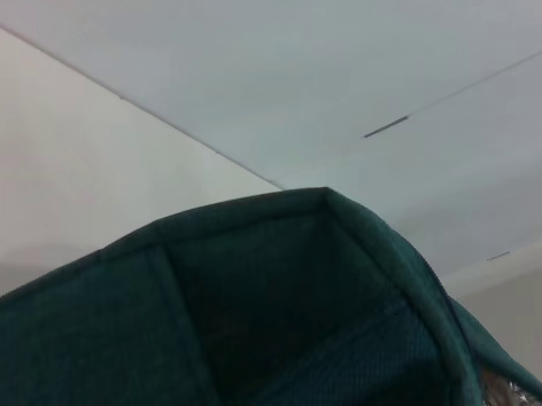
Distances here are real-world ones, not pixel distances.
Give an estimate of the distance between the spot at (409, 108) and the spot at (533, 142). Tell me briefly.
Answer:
Roughly 0.217 metres in a straight line.
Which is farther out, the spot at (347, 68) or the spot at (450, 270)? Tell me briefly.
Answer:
I'd go with the spot at (450, 270).
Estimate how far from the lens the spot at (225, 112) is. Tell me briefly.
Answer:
I'd estimate 0.519 metres.
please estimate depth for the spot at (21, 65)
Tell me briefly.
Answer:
Around 0.377 metres.
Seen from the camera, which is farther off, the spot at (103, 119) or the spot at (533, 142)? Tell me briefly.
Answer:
The spot at (533, 142).
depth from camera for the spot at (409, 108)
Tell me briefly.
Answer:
It's 0.589 metres away.
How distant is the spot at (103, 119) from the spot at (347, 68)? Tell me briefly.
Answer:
My estimate is 0.179 metres.
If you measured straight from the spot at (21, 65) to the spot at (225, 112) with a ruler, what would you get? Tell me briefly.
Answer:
They're about 0.174 metres apart.
